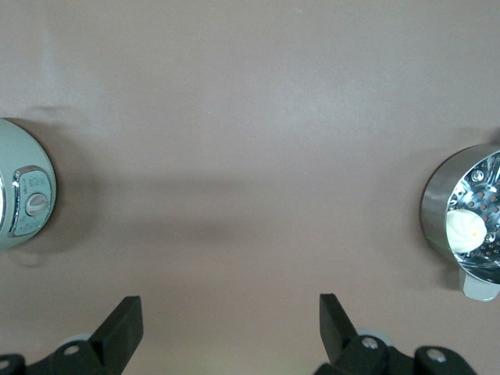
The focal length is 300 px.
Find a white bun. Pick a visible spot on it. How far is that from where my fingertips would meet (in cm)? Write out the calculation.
Where the fingertips would meet: pixel (231, 298), depth ≈ 16.4 cm
White bun: pixel (469, 215), depth ≈ 53.5 cm
Ahead = object depth − fingertip depth = 53.5 − 16.4 = 37.1 cm
Right of the fingertips ≈ 40.1 cm
Down from the fingertips ≈ -1.2 cm
Total distance = √(ahead² + right² + down²) = √(37.1² + 40.1² + (-1.2)²) = 54.6 cm
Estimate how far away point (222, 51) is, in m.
0.536
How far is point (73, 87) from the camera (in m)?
0.557
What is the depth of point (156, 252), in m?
0.604
